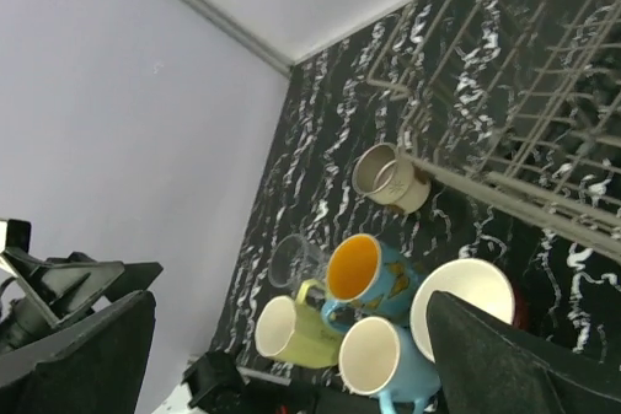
1. Compute the distance along the gripper's forward axis from the finger tips to the blue cup at (x=384, y=367).
Options: 0.151m | 0.314m
0.151m
2. Exercise: find the lateral displacement from the fingertips to the blue cup at (x=384, y=367).
Options: right 0.100m | left 0.100m
right 0.100m
